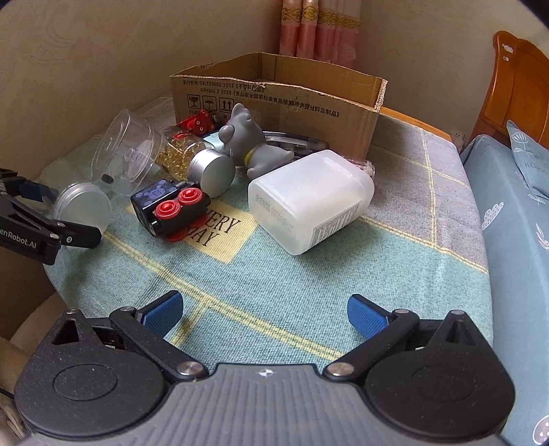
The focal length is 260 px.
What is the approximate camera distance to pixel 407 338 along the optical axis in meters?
0.074

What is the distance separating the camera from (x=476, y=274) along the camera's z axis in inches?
6.97

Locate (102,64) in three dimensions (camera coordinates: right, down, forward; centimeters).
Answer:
(-26.1, -27.1, 27.2)

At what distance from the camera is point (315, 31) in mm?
581

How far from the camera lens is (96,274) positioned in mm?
163

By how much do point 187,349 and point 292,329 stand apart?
0.065m

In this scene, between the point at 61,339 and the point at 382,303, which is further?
the point at 382,303

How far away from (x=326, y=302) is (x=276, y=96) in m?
0.201

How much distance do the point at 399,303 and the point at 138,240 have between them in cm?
20.5

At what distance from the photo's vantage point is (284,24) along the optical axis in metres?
0.579

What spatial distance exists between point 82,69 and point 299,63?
37.8 centimetres

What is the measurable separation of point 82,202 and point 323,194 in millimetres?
184

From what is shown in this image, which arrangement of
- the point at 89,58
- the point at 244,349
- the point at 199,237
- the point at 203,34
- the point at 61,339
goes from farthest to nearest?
1. the point at 203,34
2. the point at 89,58
3. the point at 199,237
4. the point at 244,349
5. the point at 61,339

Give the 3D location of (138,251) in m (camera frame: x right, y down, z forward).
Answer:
(-0.100, 0.012, 0.181)

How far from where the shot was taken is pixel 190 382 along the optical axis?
0.167 ft

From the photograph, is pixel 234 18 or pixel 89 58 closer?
pixel 89 58

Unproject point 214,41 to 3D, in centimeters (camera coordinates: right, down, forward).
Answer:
(-12.3, -46.1, 46.9)

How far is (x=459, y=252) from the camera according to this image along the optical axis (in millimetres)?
194

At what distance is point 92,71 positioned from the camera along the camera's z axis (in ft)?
0.864

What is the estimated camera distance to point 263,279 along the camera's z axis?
0.172 m

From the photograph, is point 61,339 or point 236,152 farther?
point 236,152

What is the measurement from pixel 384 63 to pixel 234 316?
1428 mm

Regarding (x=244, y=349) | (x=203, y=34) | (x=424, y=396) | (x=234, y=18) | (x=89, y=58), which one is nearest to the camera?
(x=424, y=396)
